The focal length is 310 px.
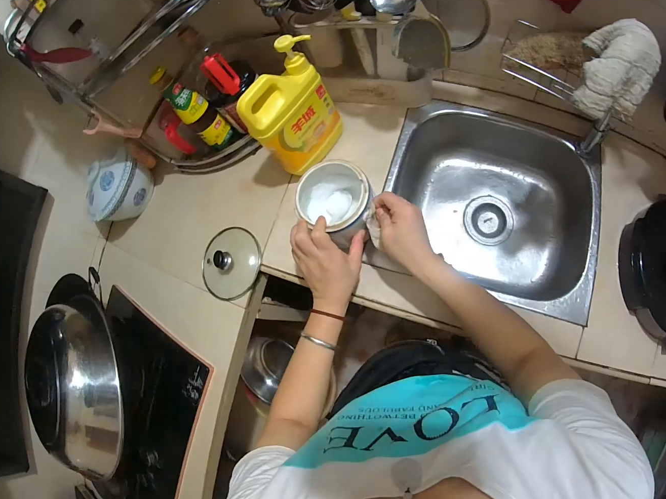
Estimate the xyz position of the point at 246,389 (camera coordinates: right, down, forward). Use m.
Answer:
(-0.344, 0.544, 1.096)

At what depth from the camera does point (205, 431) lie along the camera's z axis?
1.766ft

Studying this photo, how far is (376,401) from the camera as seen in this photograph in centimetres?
33.6

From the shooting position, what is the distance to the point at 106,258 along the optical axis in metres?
0.766

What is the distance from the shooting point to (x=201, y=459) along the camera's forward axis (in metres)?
0.525

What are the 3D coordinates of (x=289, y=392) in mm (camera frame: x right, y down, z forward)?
(-62, 199, 398)

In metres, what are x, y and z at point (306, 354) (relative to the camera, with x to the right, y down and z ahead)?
(-0.038, 0.150, 0.426)

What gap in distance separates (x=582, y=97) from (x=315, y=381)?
1.574 feet

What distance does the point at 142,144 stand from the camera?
581 millimetres

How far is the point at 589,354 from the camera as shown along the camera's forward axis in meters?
0.360

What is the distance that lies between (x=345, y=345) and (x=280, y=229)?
98.1cm

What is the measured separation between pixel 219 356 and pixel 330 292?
29.8cm

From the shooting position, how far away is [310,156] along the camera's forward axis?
0.552 metres

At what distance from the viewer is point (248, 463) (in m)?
0.281

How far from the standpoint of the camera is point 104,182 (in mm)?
600

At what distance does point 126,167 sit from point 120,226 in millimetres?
248

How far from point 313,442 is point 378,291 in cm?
27.8
